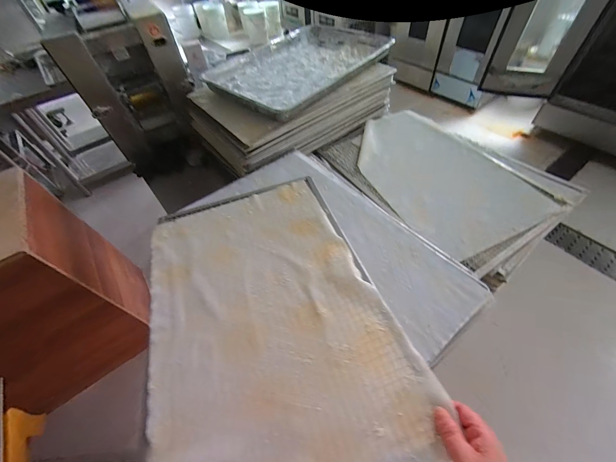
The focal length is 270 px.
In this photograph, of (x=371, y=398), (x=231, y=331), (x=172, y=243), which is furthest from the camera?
(x=172, y=243)

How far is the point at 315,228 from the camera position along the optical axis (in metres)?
0.58

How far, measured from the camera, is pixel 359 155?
864 mm

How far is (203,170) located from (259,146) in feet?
1.22

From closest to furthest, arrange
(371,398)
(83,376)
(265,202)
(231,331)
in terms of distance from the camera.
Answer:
1. (371,398)
2. (231,331)
3. (265,202)
4. (83,376)

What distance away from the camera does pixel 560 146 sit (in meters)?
2.02

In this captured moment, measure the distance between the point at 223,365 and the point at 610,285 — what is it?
179.4cm

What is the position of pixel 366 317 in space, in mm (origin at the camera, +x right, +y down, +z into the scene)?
(95, 141, 433)

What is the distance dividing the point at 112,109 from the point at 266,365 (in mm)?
946

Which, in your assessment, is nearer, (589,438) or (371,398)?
(371,398)

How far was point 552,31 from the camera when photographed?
1900 millimetres

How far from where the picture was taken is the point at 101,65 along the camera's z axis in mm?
822

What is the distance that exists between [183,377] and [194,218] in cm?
36.1

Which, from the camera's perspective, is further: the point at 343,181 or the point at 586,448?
the point at 586,448

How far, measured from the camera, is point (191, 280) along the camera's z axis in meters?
0.52

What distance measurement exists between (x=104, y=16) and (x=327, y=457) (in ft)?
3.80

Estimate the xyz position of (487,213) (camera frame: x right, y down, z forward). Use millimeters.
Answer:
(461, -46, 686)

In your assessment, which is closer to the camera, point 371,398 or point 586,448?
point 371,398

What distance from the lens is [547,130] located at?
211.1 cm

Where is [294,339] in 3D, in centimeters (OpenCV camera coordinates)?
(-2.2, 17.3, 42.6)

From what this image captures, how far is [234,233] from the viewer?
23.72 inches

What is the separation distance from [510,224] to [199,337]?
0.73 m

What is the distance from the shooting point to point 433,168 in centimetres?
78.8
